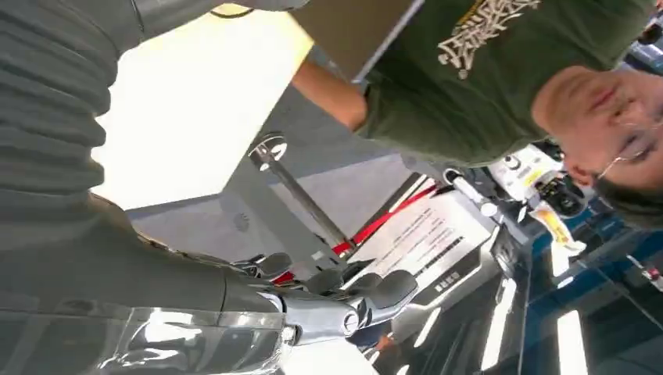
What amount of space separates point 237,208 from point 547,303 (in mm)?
3830

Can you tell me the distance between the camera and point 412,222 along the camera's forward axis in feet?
24.796

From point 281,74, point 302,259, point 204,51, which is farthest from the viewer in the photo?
point 302,259

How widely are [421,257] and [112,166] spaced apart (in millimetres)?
7680

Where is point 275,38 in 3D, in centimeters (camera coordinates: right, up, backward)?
(-8.1, 21.9, -48.7)

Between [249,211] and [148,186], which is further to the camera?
[249,211]

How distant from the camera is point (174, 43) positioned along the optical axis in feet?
1.252

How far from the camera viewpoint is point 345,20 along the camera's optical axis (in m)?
0.224

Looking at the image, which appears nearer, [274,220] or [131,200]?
[131,200]

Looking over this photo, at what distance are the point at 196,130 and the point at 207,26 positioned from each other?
171 millimetres

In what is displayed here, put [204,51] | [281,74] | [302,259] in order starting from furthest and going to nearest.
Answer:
[302,259], [281,74], [204,51]

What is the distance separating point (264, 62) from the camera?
50.9cm

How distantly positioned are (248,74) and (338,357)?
356.0 centimetres

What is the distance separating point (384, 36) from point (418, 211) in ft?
24.633

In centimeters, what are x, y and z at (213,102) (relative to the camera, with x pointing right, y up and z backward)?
(-17.5, 12.9, -49.7)

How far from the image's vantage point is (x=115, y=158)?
0.448 metres

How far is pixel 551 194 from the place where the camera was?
1.831 meters

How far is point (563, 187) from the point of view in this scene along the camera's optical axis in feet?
5.987

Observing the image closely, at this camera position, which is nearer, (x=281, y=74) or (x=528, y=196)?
(x=281, y=74)

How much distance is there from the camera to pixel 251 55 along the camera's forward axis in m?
0.480

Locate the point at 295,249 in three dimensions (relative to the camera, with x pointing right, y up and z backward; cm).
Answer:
(-15.4, -25.5, -145.5)

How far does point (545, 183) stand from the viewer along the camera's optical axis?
5.932 feet

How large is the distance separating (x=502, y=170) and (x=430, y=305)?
21.764 ft
